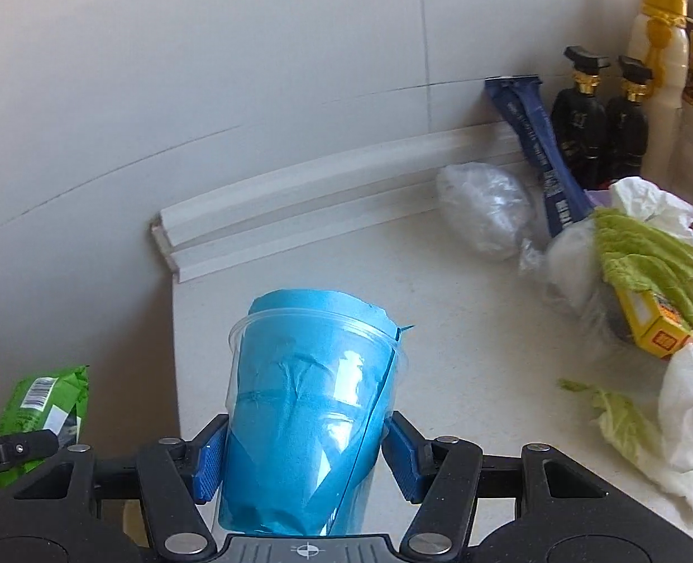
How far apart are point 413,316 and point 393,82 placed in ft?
0.617

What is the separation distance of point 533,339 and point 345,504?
0.678ft

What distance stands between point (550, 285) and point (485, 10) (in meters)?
0.235

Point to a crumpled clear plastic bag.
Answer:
(488, 209)

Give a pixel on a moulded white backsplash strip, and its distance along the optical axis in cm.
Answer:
[309, 181], 33.4 cm

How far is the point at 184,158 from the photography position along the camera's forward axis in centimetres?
29.7

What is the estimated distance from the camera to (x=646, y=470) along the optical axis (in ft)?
0.565

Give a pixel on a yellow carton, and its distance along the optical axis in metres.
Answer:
(661, 327), 0.174 metres

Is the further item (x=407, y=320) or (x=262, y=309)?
(x=407, y=320)

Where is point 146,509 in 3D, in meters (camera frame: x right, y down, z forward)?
(-0.034, 0.039, 0.058)

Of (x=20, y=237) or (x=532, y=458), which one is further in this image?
(x=20, y=237)

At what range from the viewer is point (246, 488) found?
0.314 feet

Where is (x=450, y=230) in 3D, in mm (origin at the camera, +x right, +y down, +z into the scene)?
(89, -44, 349)

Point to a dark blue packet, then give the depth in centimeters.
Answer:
(533, 137), 30.0 centimeters

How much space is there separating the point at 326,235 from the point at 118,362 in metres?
0.265

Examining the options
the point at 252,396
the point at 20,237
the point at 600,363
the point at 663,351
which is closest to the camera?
the point at 252,396

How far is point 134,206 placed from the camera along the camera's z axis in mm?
304

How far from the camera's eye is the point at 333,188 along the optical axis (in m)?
0.345

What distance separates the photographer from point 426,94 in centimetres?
32.8

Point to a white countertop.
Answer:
(365, 293)

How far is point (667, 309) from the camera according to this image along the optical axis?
0.178 m

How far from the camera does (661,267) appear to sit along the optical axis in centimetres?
18.9

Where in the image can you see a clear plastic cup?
[315, 416]
